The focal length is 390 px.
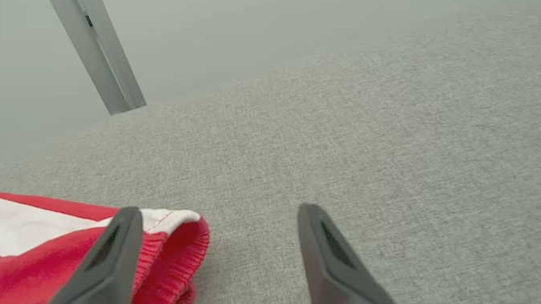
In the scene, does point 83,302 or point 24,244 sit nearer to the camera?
point 83,302

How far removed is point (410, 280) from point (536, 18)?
1.030 feet

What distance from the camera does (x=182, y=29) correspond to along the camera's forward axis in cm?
65.1

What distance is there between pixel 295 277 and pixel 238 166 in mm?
98

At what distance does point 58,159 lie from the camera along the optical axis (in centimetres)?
33.5

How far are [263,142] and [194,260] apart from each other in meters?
0.12

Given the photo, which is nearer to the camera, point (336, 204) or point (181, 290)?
point (181, 290)

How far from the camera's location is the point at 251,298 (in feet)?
0.59

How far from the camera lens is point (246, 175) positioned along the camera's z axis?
0.841 ft

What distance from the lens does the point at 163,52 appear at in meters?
0.66

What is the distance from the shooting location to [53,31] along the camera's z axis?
616mm

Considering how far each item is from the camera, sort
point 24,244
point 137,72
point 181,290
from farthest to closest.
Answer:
point 137,72 > point 24,244 > point 181,290

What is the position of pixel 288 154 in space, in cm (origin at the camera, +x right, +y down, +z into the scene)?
(1.1, 0.2, 26.8)

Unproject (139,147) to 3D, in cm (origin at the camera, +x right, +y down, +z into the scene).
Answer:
(-10.9, -0.4, 31.8)

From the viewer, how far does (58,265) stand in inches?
7.10

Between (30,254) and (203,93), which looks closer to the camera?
(30,254)

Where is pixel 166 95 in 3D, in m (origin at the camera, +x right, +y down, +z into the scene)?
(-0.189, -0.103, 0.705)

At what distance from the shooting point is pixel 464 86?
30.1 cm

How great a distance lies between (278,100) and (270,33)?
381 mm

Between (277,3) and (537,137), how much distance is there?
19.52 inches

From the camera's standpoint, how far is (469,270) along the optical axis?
180 mm

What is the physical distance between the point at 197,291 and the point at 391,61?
25.9 centimetres

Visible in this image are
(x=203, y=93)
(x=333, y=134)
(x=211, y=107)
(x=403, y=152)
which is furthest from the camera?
(x=203, y=93)
